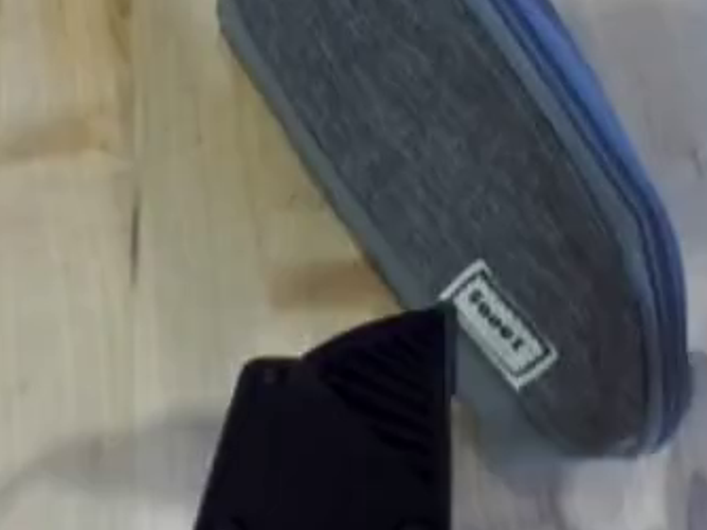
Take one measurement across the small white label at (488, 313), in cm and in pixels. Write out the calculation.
Physical size ~ 3.9 cm
Edges: (458, 275), (539, 376)
Apparent size = sqrt((539 - 458)**2 + (376 - 275)**2) = 129 px
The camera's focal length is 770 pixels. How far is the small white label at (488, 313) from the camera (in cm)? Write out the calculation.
Distance = focal length * physical size / apparent size = 770 * 3.9 / 129 = 23.3 cm
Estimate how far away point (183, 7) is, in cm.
29.3
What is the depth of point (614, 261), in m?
0.189
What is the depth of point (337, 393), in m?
0.150
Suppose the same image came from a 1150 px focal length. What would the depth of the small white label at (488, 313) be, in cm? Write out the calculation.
Distance = focal length * physical size / apparent size = 1150 * 3.9 / 129 = 34.8 cm
